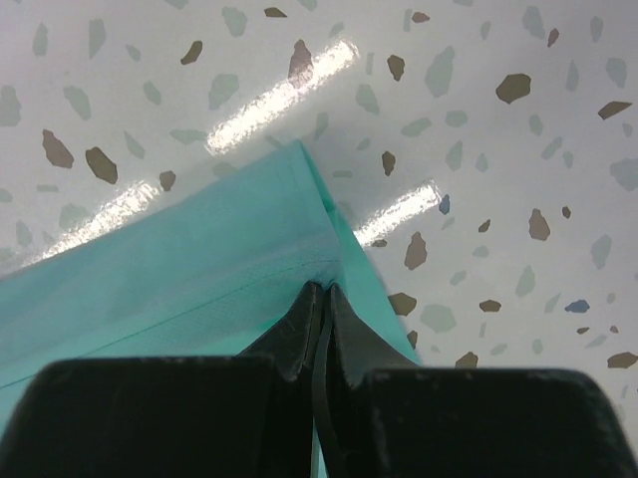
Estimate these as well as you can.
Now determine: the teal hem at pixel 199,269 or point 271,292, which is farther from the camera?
the teal hem at pixel 199,269
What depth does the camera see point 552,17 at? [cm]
around 19.9 cm
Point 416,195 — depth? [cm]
around 22.1 cm
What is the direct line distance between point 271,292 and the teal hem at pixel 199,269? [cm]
around 6.3 cm
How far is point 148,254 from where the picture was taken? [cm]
around 21.5 cm
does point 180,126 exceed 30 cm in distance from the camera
nope
